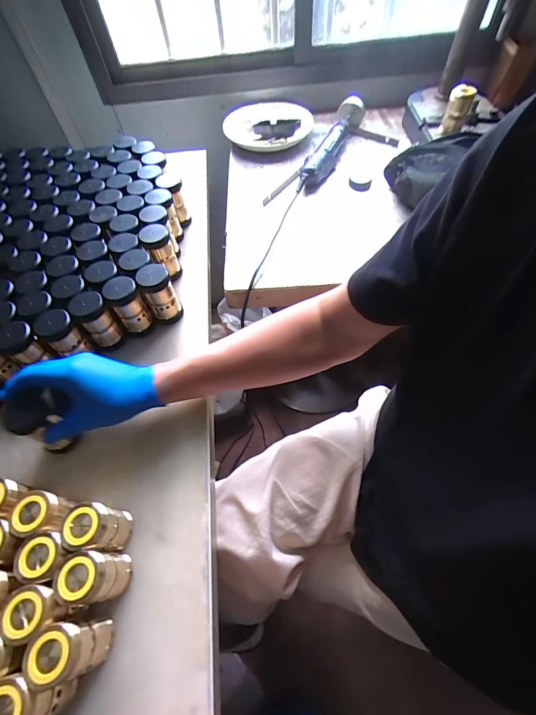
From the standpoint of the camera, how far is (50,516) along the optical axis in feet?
1.094

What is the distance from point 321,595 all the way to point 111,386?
41.7 cm

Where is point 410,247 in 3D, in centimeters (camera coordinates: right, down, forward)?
(12.7, -9.8, 30.0)

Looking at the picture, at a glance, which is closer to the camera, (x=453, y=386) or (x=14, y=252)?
(x=453, y=386)

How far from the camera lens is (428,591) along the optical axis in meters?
0.333

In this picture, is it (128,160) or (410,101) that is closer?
(128,160)

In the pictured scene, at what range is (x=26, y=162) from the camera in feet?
2.058

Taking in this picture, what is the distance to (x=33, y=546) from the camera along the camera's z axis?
1.000 feet

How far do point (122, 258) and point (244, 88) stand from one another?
0.550 meters

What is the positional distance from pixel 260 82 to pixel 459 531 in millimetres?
892

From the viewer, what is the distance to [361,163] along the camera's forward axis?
2.370 feet

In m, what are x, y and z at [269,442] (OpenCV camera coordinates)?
(0.007, 0.298, 1.193)

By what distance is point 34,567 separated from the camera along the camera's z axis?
298 mm

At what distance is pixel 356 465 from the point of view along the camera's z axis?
1.454 ft

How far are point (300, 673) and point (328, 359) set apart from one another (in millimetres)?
869

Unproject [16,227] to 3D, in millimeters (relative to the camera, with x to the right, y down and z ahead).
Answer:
(-398, -205, 534)

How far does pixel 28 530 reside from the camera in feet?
1.028

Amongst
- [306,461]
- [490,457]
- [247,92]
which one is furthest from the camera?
[247,92]

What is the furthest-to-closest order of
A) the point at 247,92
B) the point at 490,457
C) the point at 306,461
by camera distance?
the point at 247,92 → the point at 306,461 → the point at 490,457

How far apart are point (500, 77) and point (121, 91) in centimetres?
82.0

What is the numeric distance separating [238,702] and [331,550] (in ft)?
2.052

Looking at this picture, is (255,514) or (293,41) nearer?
(255,514)

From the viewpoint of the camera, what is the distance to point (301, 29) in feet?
2.141
